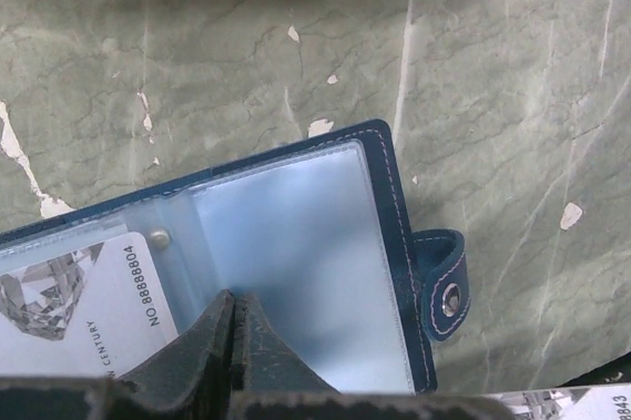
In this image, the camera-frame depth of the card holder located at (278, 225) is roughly 14.3 cm.
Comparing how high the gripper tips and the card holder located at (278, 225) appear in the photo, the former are lower.
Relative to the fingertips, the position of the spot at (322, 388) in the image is lower.
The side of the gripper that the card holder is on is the right.
